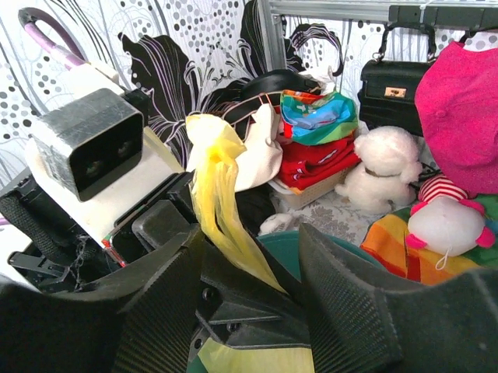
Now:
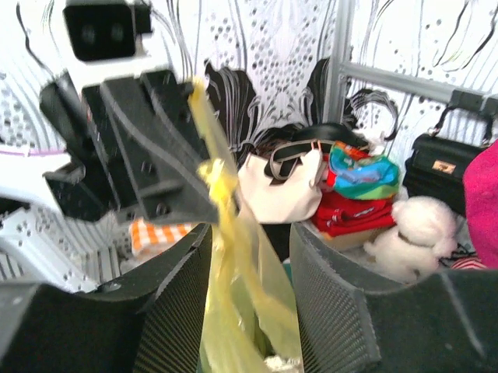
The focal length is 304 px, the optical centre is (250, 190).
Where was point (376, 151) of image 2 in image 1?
[327, 90]
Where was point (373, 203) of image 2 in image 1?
[335, 145]
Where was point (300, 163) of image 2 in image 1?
[253, 121]
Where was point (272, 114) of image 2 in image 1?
[212, 76]
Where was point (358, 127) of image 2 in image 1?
[304, 67]
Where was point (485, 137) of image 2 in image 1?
[429, 51]
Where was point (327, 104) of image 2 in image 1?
[268, 50]
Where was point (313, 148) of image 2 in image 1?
[263, 103]
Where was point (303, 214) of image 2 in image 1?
[269, 174]
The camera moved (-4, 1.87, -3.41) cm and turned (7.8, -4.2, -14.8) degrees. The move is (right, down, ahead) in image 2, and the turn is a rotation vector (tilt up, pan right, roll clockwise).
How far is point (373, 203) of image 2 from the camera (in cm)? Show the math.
In image 1: (335, 145)
Lens distortion: small
With the camera's turn undone = (335, 145) rotated by (-7.8, 4.2, 14.8) degrees = (362, 212)
Disparity in x = 362 - 373 = -11 px
Pixels from centre = 362 - 250 = 112 px
Depth = (focal length × move right - pixels from centre × move ahead) / disparity = (304 × (-4) - 112 × (-3.41)) / (-11) = (-1216 - (-381.92)) / (-11) = -834.08 / (-11) = 75.8 cm
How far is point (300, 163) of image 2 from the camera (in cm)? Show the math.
In image 1: (253, 121)
Lens distortion: small
With the camera's turn undone = (253, 121) rotated by (-7.8, 4.2, 14.8) degrees = (287, 169)
Disparity in x = 287 - 300 = -13 px
Pixels from centre = 287 - 250 = 37 px
Depth = (focal length × move right - pixels from centre × move ahead) / disparity = (304 × (-4) - 37 × (-3.41)) / (-13) = (-1216 - (-126.17)) / (-13) = -1089.83 / (-13) = 83.8 cm
